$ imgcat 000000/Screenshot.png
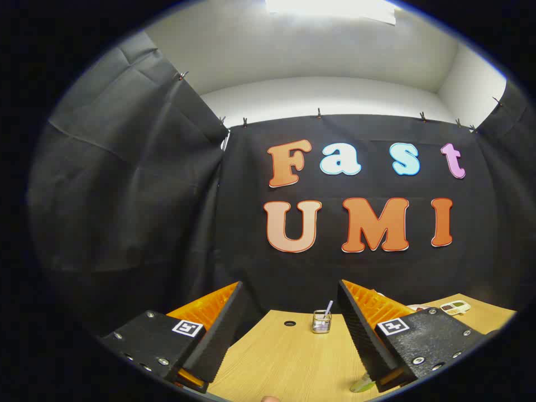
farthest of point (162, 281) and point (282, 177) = point (282, 177)
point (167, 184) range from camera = 73.6 cm
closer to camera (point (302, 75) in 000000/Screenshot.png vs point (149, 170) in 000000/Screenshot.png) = point (149, 170) in 000000/Screenshot.png
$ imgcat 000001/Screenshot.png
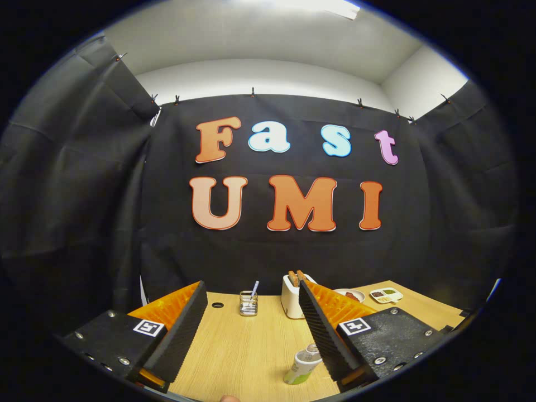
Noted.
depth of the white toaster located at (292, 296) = 56.8 cm
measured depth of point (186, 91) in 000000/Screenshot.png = 70.3 cm
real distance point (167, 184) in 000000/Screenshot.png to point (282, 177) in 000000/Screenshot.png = 60.5 cm
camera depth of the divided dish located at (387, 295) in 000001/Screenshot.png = 63.8 cm
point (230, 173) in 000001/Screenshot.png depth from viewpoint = 90.9 cm
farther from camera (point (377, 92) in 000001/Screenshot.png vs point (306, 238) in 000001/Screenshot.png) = point (377, 92) in 000001/Screenshot.png
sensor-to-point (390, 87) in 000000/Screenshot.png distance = 122.6 cm
